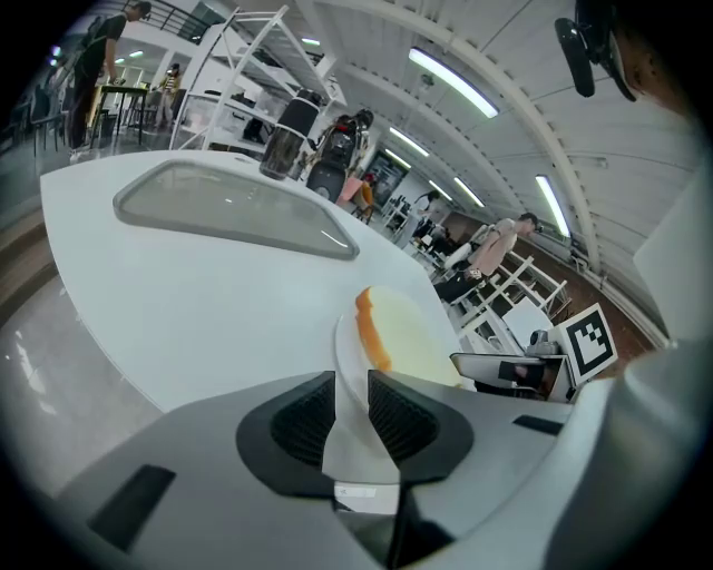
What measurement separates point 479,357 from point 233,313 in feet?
0.801

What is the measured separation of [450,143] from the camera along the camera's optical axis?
8.997 feet

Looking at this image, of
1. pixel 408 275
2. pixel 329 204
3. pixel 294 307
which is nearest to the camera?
pixel 294 307

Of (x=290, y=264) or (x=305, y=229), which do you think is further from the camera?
(x=305, y=229)

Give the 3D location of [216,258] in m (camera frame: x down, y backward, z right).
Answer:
(-0.027, -0.133, -0.131)

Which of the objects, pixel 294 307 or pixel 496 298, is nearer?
pixel 294 307

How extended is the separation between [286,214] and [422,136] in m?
5.075

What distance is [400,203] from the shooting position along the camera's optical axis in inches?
182.09

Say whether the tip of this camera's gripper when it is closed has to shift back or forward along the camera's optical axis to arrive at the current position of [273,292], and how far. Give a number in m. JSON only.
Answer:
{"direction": "forward", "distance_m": 0.039}

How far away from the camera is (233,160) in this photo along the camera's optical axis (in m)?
0.354

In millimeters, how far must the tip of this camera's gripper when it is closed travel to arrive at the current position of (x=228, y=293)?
122

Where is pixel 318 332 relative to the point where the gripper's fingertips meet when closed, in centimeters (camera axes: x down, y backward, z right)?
(-1.3, -3.7, -4.1)

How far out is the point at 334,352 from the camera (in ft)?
0.466

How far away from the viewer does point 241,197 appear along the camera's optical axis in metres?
0.229

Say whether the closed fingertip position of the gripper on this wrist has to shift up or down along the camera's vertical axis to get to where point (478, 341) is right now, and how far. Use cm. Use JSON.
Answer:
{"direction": "down", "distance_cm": 34.1}

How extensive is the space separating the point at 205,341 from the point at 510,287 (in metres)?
4.499

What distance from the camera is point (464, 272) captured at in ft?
5.908

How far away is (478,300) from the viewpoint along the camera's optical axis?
343.2 cm

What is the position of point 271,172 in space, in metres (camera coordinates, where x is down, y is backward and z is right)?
(-0.315, -0.381, -0.227)

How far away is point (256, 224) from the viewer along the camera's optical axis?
0.203 metres

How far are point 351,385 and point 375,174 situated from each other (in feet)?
19.107

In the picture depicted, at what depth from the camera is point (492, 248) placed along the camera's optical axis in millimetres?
1596

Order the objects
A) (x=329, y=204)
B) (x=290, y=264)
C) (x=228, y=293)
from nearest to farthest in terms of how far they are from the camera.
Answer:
(x=228, y=293)
(x=290, y=264)
(x=329, y=204)

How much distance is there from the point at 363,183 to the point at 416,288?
100.05 inches

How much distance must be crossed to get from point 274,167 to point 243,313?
449 millimetres

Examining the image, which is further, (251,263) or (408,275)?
(408,275)

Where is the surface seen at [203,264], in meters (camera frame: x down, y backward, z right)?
(-0.020, -0.120, -0.135)
